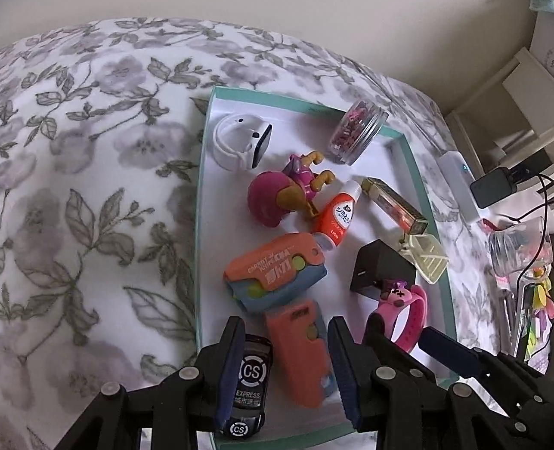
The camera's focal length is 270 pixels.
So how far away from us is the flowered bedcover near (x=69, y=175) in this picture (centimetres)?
Approximately 17.5 cm.
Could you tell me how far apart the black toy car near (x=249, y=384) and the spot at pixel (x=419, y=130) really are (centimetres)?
Close to 43.2 cm.
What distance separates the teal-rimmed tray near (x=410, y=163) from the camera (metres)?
About 0.281 m.
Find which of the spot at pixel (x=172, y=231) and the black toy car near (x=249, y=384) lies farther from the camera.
It would be the spot at pixel (x=172, y=231).
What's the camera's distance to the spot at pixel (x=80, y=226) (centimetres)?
The camera is 16.4 cm from the spot at pixel (x=80, y=226).
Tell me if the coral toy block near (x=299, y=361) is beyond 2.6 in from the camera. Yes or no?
Yes.
